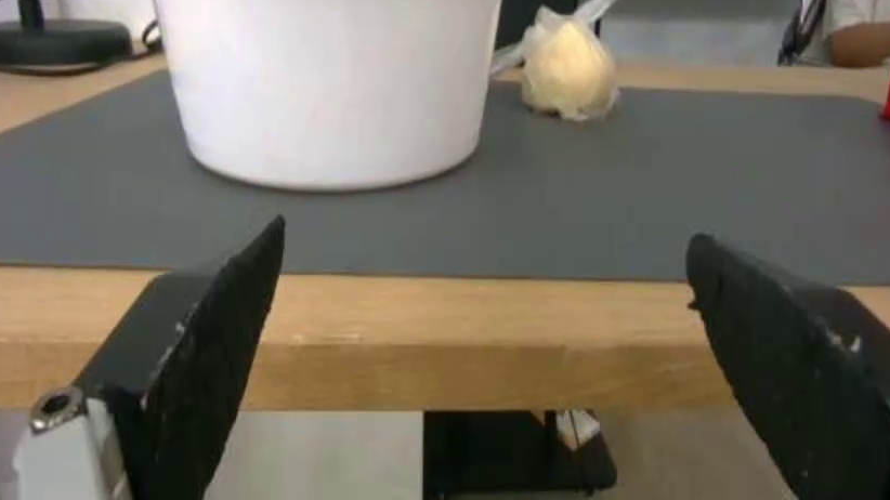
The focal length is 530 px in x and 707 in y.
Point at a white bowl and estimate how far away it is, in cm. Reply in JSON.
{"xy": [326, 71], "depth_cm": 24.1}
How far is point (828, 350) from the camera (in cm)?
8.4
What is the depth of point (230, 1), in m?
0.23
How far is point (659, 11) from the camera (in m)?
2.99
